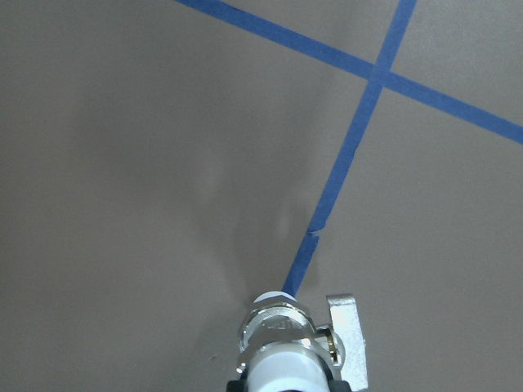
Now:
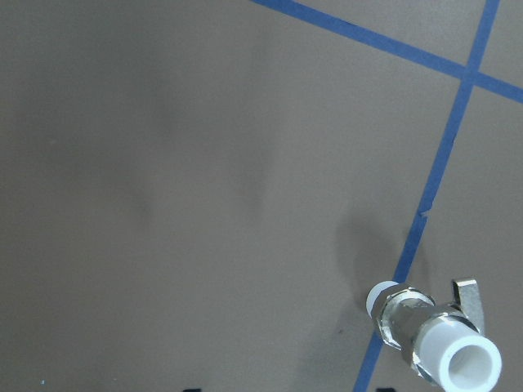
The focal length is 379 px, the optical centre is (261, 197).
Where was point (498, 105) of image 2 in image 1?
[410, 112]
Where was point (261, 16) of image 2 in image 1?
out of view
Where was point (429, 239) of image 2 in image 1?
[322, 256]
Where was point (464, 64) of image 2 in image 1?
[373, 62]
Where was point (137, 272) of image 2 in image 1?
out of view
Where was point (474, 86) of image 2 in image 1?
[383, 88]
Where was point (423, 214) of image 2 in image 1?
[317, 228]
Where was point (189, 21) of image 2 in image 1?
out of view
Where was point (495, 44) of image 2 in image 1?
[412, 41]
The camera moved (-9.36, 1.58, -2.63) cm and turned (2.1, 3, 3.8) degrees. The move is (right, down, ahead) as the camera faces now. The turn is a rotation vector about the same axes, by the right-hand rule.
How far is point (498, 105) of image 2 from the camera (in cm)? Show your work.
In image 1: (410, 112)
Lens distortion: small
Corrected for the turn = (410, 112) rotated by (-2.1, -3, -3.8) degrees = (381, 119)
Parallax in x = 381 - 498 = -117 px
Pixels from centre = 381 - 261 = 120 px
Depth = (focal length × move right - pixels from centre × move ahead) / parallax = (379 × (-9.36) - 120 × (-2.63)) / (-117) = (-3547.44 - (-315.6)) / (-117) = -3231.84 / (-117) = 27.6 cm
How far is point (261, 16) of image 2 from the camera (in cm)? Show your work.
In image 1: out of view, so can't triangulate
Estimated depth ≈ 25.9 cm
